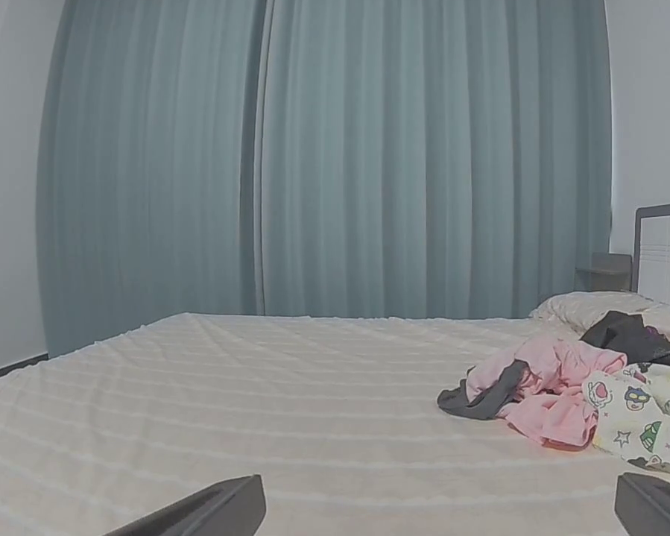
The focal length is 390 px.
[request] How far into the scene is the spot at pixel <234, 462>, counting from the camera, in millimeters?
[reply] The spot at pixel <234, 462> has a depth from the camera of 516 millimeters.
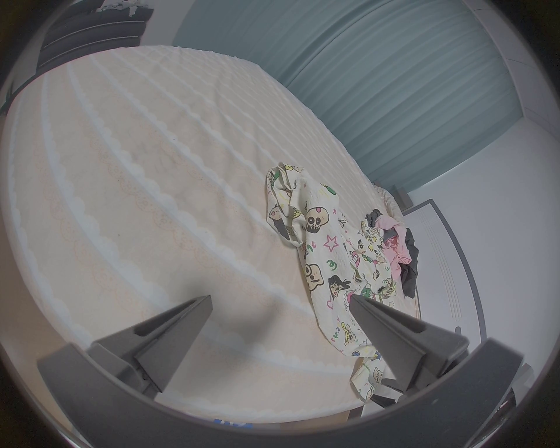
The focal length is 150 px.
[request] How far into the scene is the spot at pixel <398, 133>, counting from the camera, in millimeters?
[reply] The spot at pixel <398, 133> has a depth from the camera of 1071 millimeters.
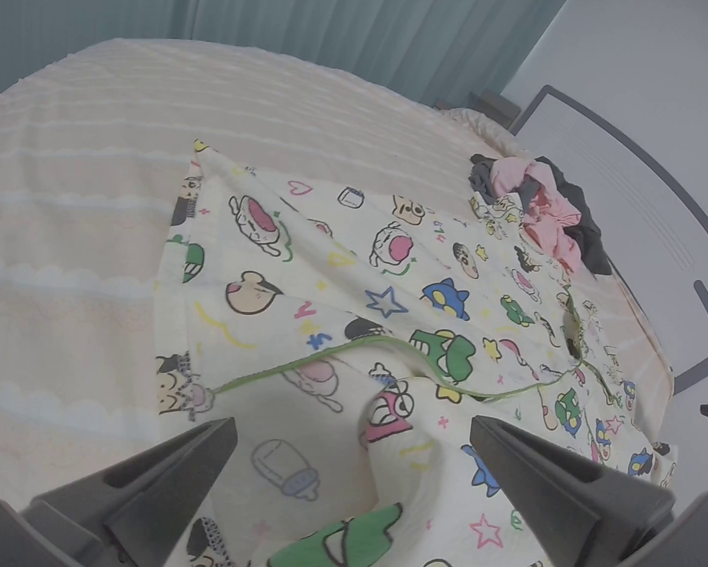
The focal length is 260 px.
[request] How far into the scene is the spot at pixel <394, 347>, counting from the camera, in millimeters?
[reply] The spot at pixel <394, 347> has a depth from the camera of 155 millimeters.
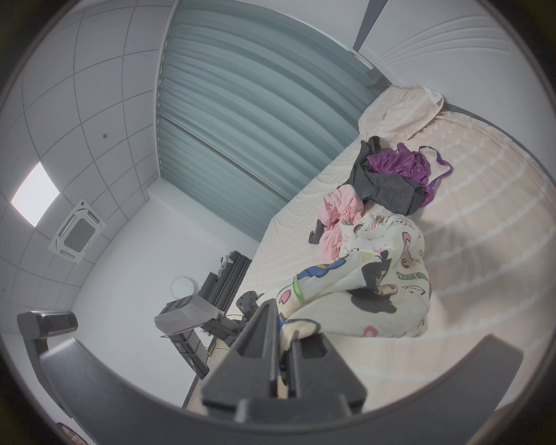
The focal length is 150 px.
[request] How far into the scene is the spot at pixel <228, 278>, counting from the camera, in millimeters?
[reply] The spot at pixel <228, 278> has a depth from the camera of 2752 millimeters.
